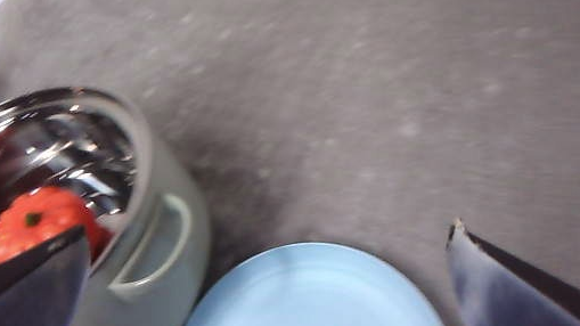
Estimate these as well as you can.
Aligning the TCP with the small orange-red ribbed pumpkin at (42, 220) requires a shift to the left.
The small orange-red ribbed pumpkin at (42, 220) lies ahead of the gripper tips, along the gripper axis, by 0.226 meters.
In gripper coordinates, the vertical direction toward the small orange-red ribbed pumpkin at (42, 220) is down.
